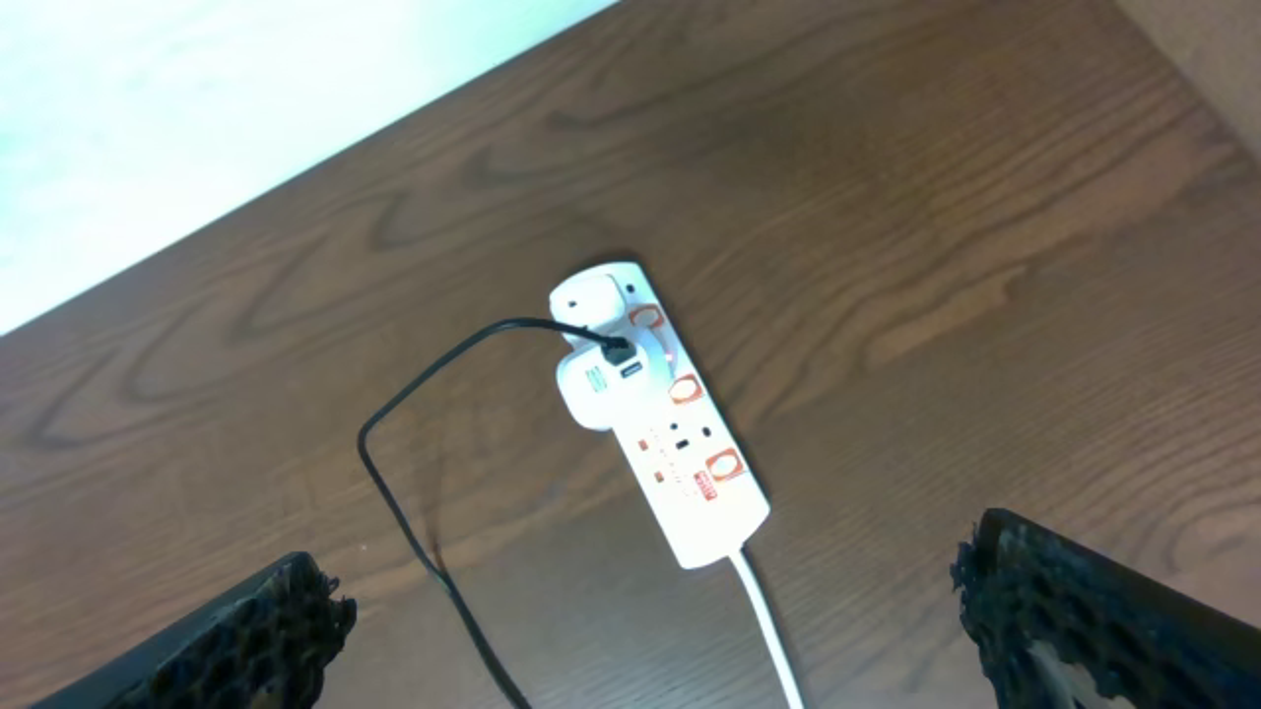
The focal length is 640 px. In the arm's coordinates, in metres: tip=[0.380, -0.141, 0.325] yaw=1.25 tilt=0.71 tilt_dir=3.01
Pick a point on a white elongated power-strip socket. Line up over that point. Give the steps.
White elongated power-strip socket: pixel (661, 444)
Going straight down, the gripper lands at: (708, 542)
Offset right in the picture ≈ -0.028 m
Offset up in the picture ≈ 0.060 m
Picture right, in the arm's axes = (cos(yaw), sin(yaw)) = (cos(1.25), sin(1.25)) = (0.315, 0.949)
Picture up, in the arm's axes = (-sin(yaw), cos(yaw)) = (-0.949, 0.315)
Move = offset right × picture right + offset up × picture up = -0.028 × (0.315, 0.949) + 0.060 × (-0.949, 0.315) = (-0.066, -0.008) m
New position = tip + move = (0.380, -0.141) + (-0.066, -0.008) = (0.314, -0.149) m
Distance to move = √((-0.066)² + (-0.008)²) = 0.066 m
Lined up to begin with (within 0.02 m)? 0.066 ≥ 0.02, so no
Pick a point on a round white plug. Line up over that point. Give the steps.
Round white plug: pixel (596, 302)
Going straight down, the gripper lands at: (708, 542)
Offset right in the picture ≈ -0.070 m
Offset up in the picture ≈ 0.154 m
Picture right, in the arm's axes = (cos(yaw), sin(yaw)) = (cos(1.25), sin(1.25)) = (0.315, 0.949)
Picture up, in the arm's axes = (-sin(yaw), cos(yaw)) = (-0.949, 0.315)
Move = offset right × picture right + offset up × picture up = -0.070 × (0.315, 0.949) + 0.154 × (-0.949, 0.315) = (-0.168, -0.018) m
New position = tip + move = (0.380, -0.141) + (-0.168, -0.018) = (0.212, -0.159) m
Distance to move = √((-0.168)² + (-0.018)²) = 0.169 m
Lined up to begin with (within 0.02 m)? 0.169 ≥ 0.02, so no
